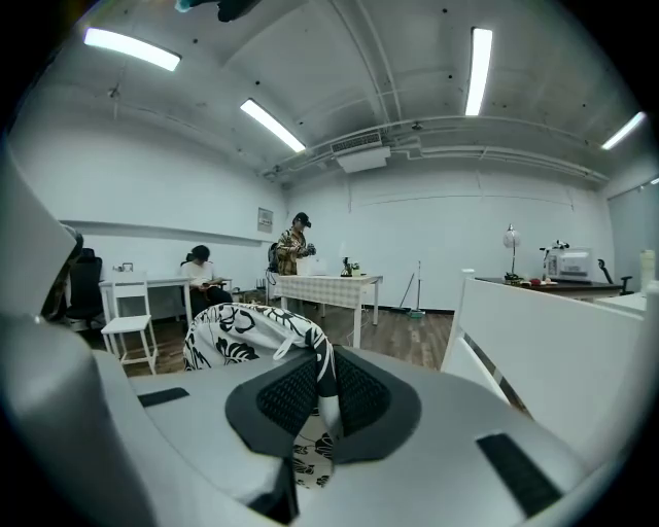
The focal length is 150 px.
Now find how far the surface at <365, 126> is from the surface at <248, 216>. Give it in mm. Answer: 2919 millimeters.
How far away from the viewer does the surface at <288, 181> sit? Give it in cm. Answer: 369 centimeters.
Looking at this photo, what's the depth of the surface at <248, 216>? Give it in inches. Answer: 117 inches.
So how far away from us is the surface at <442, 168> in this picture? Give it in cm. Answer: 227 centimeters.
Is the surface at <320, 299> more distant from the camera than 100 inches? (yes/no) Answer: No.
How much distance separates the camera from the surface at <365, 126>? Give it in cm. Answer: 224 centimeters.
